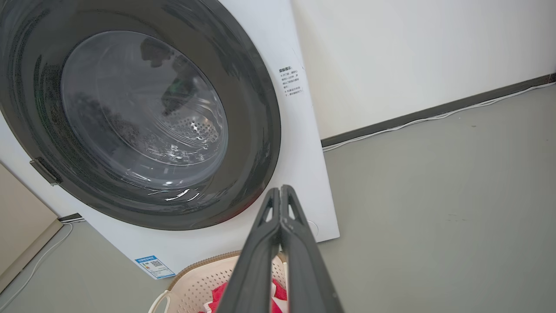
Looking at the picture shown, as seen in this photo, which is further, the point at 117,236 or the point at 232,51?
the point at 117,236

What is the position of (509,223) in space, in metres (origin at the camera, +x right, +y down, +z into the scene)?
(0.541, 0.155, 0.471)

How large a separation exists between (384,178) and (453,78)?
0.486 metres

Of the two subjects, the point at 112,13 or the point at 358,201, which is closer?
the point at 112,13

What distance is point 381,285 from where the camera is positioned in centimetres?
45.5

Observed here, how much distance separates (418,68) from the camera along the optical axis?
0.745 meters

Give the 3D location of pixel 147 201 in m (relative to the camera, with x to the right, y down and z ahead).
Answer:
(-0.276, 0.094, 0.450)

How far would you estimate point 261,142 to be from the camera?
36.8cm

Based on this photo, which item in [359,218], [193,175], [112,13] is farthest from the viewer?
[359,218]

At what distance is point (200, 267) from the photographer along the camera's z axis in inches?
19.46

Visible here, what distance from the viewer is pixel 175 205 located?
0.446 metres

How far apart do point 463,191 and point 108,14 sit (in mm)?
848

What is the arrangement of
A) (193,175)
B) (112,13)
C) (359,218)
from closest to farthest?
(112,13), (193,175), (359,218)

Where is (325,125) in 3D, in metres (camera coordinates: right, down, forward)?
(0.193, -0.122, 0.847)

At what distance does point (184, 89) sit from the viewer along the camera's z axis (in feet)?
1.281

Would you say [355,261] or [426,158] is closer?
[355,261]

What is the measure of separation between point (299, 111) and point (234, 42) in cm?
15.0

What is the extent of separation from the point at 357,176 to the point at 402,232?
24.1 centimetres

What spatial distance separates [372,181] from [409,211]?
149mm

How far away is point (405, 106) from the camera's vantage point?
2.711 ft

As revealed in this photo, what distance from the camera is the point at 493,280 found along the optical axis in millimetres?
397

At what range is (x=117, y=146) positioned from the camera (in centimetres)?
43.8

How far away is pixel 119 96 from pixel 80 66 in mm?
73
